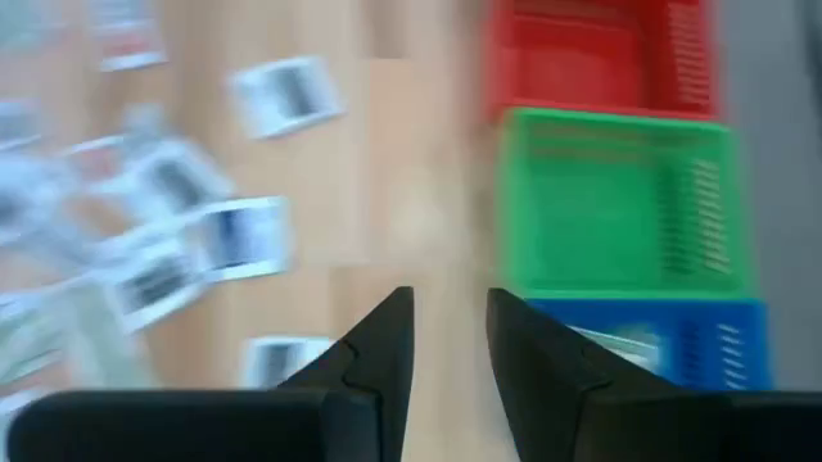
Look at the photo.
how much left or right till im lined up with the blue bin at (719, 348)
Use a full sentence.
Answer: Seen from the wrist camera, the blue bin at (719, 348) is offset from the fingertips by 188 mm to the right.
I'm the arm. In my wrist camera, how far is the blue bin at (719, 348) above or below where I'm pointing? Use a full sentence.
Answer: In the gripper's frame, the blue bin at (719, 348) sits relative to its pointing line, up or down, at 108 mm down.
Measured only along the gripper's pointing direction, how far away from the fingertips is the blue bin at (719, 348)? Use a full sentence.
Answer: Looking down the gripper's axis, the fingertips are behind the blue bin at (719, 348) by 131 mm.
